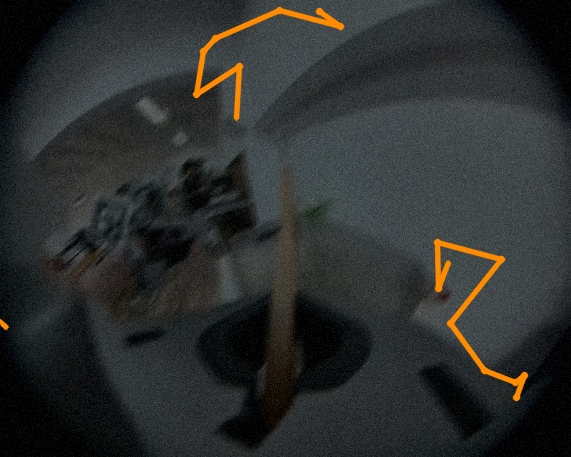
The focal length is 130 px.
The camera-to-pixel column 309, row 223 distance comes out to 0.408 meters.
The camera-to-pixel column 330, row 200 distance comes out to 0.662 meters.
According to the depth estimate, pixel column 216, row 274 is 1.581 meters from the camera.
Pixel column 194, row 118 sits 2.951 meters from the camera.
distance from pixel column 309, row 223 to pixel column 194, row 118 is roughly 5.006 meters
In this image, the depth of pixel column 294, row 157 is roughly 0.817 meters.
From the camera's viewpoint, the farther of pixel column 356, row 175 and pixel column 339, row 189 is pixel column 339, row 189.
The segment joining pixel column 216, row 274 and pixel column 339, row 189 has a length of 1.727 meters.
